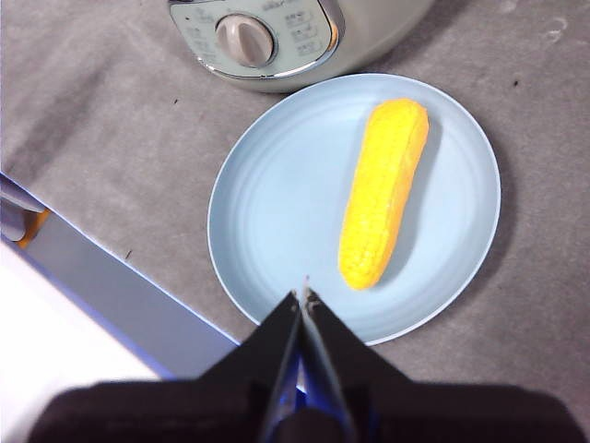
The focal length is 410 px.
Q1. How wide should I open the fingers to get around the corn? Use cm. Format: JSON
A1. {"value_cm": 3.6}

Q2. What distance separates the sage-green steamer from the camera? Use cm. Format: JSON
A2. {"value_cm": 28.7}

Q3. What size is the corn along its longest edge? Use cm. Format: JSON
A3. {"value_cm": 12.9}

